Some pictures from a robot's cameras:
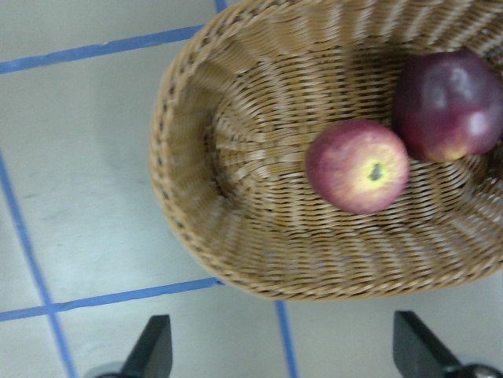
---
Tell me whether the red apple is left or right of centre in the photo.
right
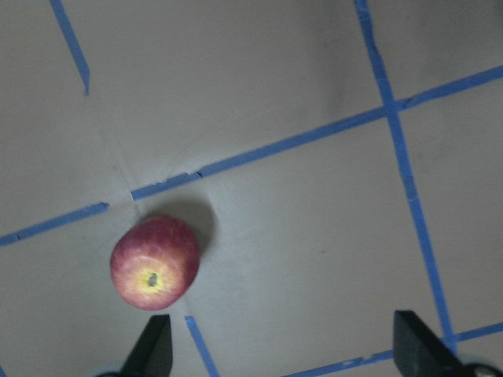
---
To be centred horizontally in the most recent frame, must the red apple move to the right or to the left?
right
